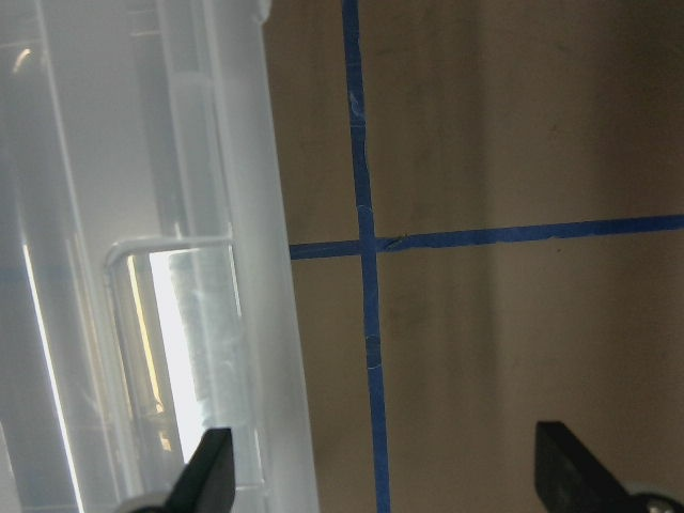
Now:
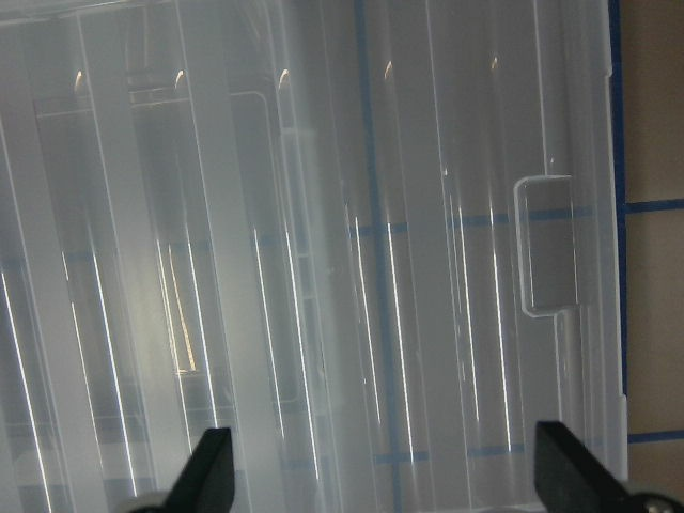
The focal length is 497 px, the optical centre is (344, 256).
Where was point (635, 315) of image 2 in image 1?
out of view
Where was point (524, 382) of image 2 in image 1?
hidden
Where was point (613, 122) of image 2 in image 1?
out of view
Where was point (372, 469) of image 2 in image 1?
out of view
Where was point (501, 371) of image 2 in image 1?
hidden
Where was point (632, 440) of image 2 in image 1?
out of view
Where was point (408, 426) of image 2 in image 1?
out of view
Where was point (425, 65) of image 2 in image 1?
out of view
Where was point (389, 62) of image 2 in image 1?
out of view
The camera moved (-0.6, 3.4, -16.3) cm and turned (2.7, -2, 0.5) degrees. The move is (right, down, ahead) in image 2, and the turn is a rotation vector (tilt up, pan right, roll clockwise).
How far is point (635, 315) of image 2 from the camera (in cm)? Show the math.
In image 1: out of view, so can't triangulate
Depth by eye ≈ 49.9 cm
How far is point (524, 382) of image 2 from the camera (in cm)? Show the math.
In image 1: hidden, so can't triangulate
Depth by eye ≈ 50.9 cm
